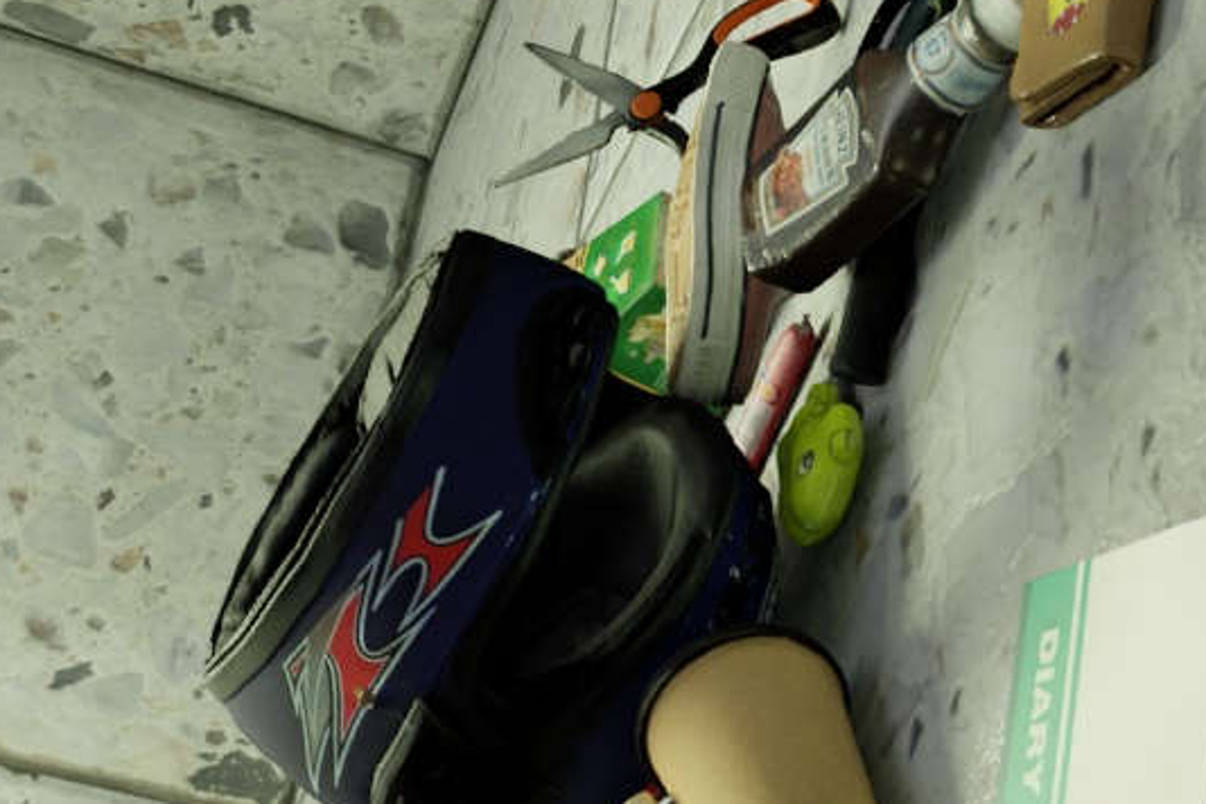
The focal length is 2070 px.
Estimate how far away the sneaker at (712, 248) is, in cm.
108.4
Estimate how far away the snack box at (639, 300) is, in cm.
122.8
